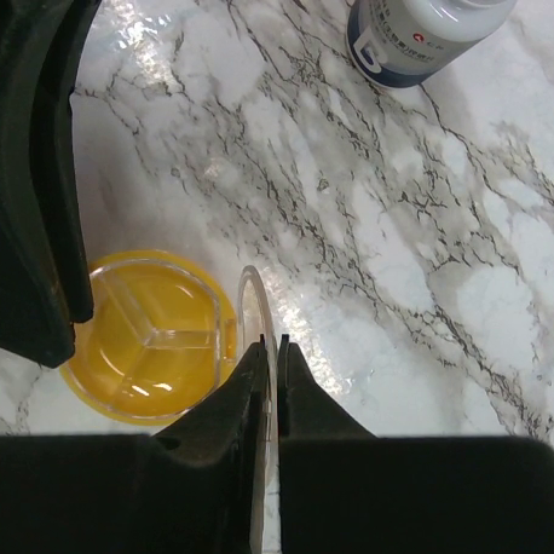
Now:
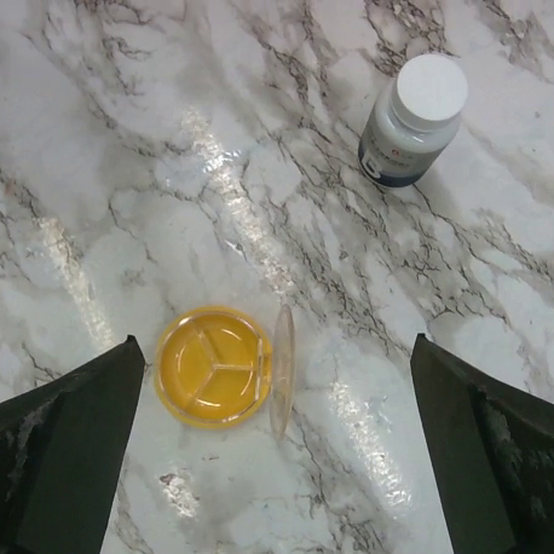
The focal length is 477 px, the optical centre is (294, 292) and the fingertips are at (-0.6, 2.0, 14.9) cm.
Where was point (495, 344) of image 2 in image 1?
[503, 300]
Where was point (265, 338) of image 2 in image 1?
[223, 300]
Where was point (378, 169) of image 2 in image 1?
[379, 61]
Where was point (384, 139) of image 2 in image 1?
[403, 15]
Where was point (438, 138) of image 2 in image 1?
[485, 19]
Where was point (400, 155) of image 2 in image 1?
[426, 42]
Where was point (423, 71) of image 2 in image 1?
out of view
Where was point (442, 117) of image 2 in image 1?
out of view
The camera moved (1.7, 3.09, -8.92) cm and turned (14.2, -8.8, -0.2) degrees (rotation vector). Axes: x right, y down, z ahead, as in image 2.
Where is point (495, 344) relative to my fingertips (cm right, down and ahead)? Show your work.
Match in image 1: (503, 300)
Lens distortion: small
Without the rotation = (503, 300) rotated by (-14.2, 8.8, 0.2) degrees = (608, 429)
Disparity in x = 608 - 495 = 113 px
Pixels from centre = 608 - 294 = 314 px
Depth = (focal length * move right - pixels from centre * move ahead) / disparity = (477 * 1.7 - 314 * (-8.92)) / 113 = (810.9 - (-2800.88)) / 113 = 3611.78 / 113 = 32.0 cm
Right of the camera = (x - centre x) * depth / focal length = (495 - 294) * 32.0 / 477 = 13.5 cm
Down from the camera = (y - centre y) * depth / focal length = (344 - 292) * 32.0 / 477 = 3.5 cm
Offset = (right, down, depth) - fingertips = (13.5, 3.5, 32.0) - (-0.6, 2.0, 14.9) = (14.1, 1.5, 17.1) cm
Is that point where the fingertips would close? no
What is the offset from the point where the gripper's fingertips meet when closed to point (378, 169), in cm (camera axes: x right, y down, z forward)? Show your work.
Match in image 1: (379, 61)
Lens distortion: small
Without the rotation = (379, 61) rotated by (-14.2, 8.8, 0.2) degrees = (448, 188)
Disparity in x = 448 - 378 = 70 px
Pixels from centre = 448 - 294 = 154 px
Depth = (focal length * move right - pixels from centre * move ahead) / disparity = (477 * 1.7 - 154 * (-8.92)) / 70 = (810.9 - (-1373.68)) / 70 = 2184.58 / 70 = 31.2 cm
Right of the camera = (x - centre x) * depth / focal length = (378 - 294) * 31.2 / 477 = 5.5 cm
Down from the camera = (y - centre y) * depth / focal length = (169 - 292) * 31.2 / 477 = -8.0 cm
Offset = (right, down, depth) - fingertips = (5.5, -8.0, 31.2) - (-0.6, 2.0, 14.9) = (6.1, -10.0, 16.3) cm
Is that point where the fingertips would close? no
